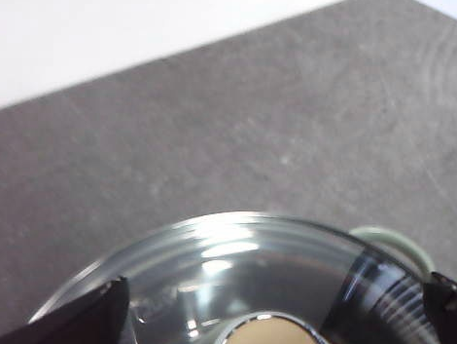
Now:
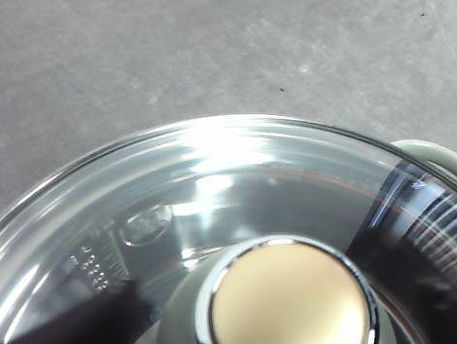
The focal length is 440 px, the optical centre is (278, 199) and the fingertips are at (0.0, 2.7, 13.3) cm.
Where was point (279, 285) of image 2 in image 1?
out of view
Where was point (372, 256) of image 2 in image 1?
[345, 325]
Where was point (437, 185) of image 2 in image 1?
[396, 269]
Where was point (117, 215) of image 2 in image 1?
[133, 297]
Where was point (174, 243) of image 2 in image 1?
[179, 317]
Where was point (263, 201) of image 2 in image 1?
[254, 280]
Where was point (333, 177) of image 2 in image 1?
[308, 261]
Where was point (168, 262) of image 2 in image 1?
[174, 333]
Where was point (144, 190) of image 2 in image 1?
[156, 275]
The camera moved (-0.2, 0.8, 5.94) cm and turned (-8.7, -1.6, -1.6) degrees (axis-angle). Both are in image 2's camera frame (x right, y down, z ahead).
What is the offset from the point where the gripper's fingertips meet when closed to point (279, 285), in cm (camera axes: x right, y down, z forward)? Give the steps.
Match in image 1: out of view, so can't triangulate
Depth ≈ 11.5 cm
Right of the camera = (x - centre x) · depth / focal length = (279 - 278) · 11.5 / 440 = 0.0 cm
Down from the camera = (y - centre y) · depth / focal length = (285 - 199) · 11.5 / 440 = 2.2 cm
Offset = (right, down, depth) - fingertips = (0.0, 2.2, 11.5) - (0.0, 2.7, 13.3) = (0.0, -0.5, -1.8) cm
Is that point where the fingertips would close? maybe
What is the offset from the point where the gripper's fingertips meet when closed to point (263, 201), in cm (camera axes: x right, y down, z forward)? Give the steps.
Match in image 1: (254, 280)
Lens distortion: small, but the point shifts too little to triangulate reliably
Depth ≈ 22.0 cm
Right of the camera = (x - centre x) · depth / focal length = (263 - 278) · 22.0 / 440 = -0.8 cm
Down from the camera = (y - centre y) · depth / focal length = (201 - 199) · 22.0 / 440 = 0.1 cm
Offset = (right, down, depth) - fingertips = (-0.8, 0.1, 22.0) - (0.0, 2.7, 13.3) = (-0.8, -2.6, 8.7) cm
Is that point where the fingertips would close? no
